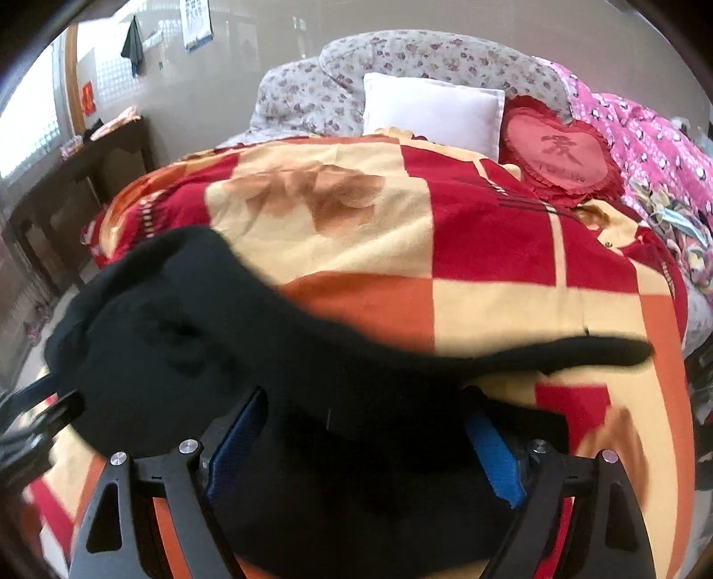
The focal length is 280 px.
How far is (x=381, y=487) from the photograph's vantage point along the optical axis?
4.77 inches

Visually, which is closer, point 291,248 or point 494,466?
point 494,466

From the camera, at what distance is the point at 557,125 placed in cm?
52.0

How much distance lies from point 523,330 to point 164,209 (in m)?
0.45

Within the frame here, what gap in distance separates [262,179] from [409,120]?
51.3 cm

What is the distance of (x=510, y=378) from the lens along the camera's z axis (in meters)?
0.18

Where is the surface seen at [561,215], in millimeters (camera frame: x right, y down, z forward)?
(211, -104, 214)

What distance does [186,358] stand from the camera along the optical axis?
167mm

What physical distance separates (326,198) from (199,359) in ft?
0.60

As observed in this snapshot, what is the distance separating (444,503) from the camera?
111 millimetres

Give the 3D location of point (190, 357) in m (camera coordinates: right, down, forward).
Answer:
(-0.118, 0.029, 0.167)

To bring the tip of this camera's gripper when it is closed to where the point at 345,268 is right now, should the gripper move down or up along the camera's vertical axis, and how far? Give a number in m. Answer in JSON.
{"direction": "up", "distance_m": 0.077}

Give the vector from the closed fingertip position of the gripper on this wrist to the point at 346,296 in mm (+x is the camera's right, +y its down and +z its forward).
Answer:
(-10, -53, 100)

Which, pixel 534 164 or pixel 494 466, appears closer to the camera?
pixel 494 466

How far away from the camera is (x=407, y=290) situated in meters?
0.23

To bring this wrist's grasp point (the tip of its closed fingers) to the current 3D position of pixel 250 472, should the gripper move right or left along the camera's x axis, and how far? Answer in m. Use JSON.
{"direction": "left", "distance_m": 0.060}

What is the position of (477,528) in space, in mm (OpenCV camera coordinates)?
(61, 109, 100)

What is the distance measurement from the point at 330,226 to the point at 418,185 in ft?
0.31

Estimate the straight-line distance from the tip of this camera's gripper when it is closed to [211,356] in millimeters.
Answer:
107

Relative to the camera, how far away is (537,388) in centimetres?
17.2

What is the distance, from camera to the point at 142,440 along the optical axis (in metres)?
0.13

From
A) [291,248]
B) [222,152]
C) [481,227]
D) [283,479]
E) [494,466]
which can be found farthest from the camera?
[222,152]

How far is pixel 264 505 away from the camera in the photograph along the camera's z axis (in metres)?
0.11

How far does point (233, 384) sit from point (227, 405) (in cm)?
1.4

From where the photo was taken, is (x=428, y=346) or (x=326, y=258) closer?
(x=428, y=346)

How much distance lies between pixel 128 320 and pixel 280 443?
0.20m

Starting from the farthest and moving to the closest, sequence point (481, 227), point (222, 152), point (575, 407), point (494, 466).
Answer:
point (222, 152) > point (481, 227) > point (575, 407) > point (494, 466)
